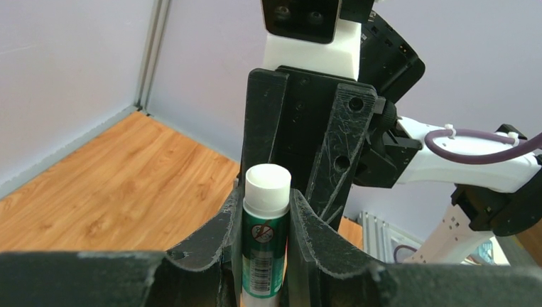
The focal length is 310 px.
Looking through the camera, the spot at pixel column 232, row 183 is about 30.6 inches away.
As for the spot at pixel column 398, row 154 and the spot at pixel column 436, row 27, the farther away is the spot at pixel column 436, row 27.
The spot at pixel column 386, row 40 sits 9.0 inches from the camera.
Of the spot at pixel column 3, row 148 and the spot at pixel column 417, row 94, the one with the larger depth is the spot at pixel column 417, row 94.
